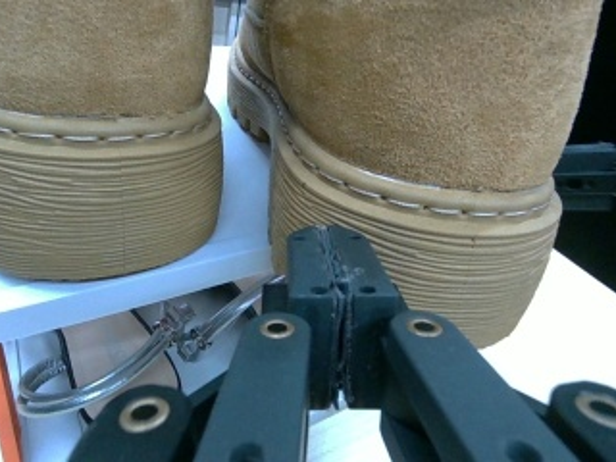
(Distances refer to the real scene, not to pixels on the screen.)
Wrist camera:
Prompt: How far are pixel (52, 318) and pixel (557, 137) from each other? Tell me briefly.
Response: About 6.1 inches, straight-line.

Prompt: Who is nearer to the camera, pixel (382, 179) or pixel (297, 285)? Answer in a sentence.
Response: Pixel (297, 285) is the nearer one.

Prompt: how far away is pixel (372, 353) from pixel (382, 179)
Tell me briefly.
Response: Approximately 2.4 inches.

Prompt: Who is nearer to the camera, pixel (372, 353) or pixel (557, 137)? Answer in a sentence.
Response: It's pixel (372, 353).

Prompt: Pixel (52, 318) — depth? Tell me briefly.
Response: Maybe 4.6 inches.

